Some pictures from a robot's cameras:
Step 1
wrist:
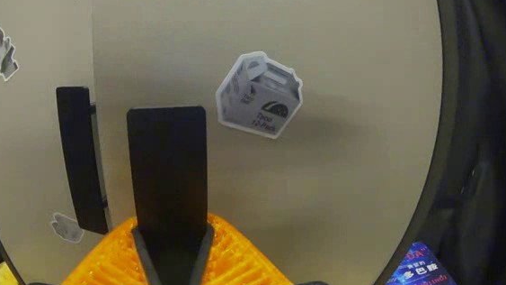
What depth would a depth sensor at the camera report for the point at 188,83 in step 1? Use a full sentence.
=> The point at 188,83 in step 1 is at a depth of 18.7 cm.
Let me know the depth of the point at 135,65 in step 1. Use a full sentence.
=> The depth of the point at 135,65 in step 1 is 18.2 cm.
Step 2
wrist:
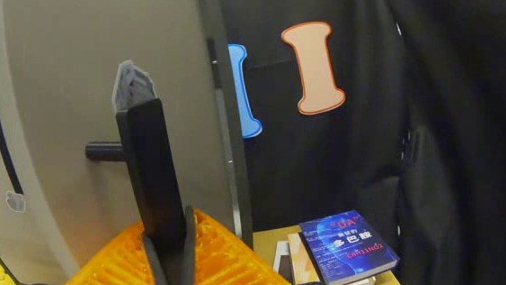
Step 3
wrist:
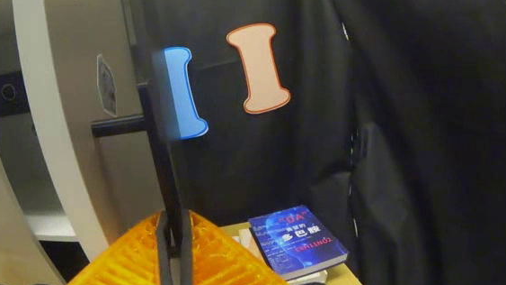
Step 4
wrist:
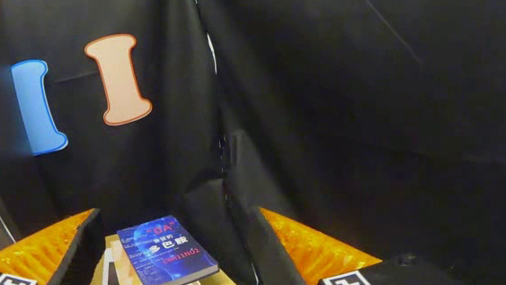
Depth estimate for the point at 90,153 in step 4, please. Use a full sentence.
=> The point at 90,153 in step 4 is at a depth of 79.8 cm.
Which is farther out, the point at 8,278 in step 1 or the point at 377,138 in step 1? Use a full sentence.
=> Of the point at 8,278 in step 1 and the point at 377,138 in step 1, the one farther from the camera is the point at 8,278 in step 1.
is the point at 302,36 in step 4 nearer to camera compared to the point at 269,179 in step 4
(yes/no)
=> yes
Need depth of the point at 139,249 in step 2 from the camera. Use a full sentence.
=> The camera is separated from the point at 139,249 in step 2 by 10.6 cm.
